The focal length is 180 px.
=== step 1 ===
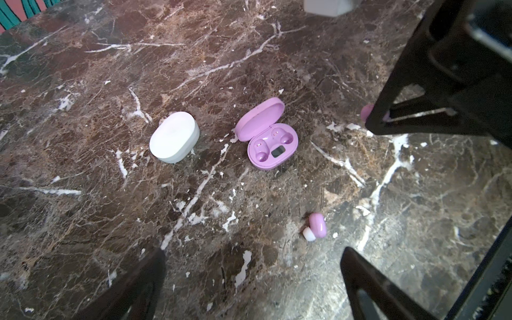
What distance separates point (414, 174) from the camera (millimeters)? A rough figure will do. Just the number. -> 194
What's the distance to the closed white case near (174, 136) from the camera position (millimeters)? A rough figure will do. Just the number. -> 203
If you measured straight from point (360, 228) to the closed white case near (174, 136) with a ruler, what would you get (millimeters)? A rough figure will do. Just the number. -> 216
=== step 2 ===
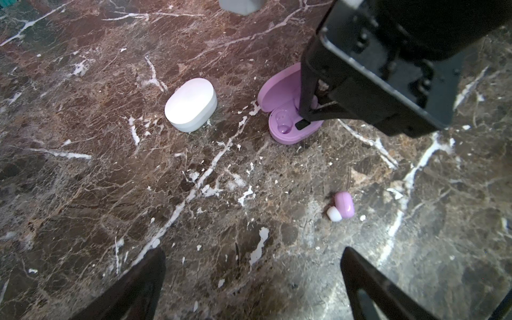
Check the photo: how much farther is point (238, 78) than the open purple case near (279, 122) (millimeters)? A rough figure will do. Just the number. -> 44
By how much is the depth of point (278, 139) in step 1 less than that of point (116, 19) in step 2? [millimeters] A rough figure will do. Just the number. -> 85
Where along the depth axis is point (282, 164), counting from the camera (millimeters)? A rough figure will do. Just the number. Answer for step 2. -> 186
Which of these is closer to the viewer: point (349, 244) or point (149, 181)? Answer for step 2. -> point (349, 244)
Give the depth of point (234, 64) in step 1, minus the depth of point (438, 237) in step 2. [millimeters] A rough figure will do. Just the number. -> 115
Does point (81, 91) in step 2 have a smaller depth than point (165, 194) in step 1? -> No.
